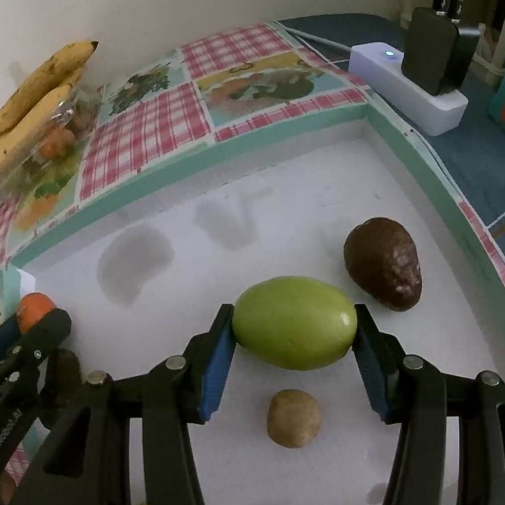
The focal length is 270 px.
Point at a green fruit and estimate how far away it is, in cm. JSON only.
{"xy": [294, 322], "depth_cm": 9.3}
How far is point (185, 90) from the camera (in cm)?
23.0
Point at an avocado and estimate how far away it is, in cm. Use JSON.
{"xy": [383, 262], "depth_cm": 10.9}
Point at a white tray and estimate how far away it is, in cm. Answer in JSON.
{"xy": [247, 184], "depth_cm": 16.2}
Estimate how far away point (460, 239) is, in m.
0.121
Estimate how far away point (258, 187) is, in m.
0.160
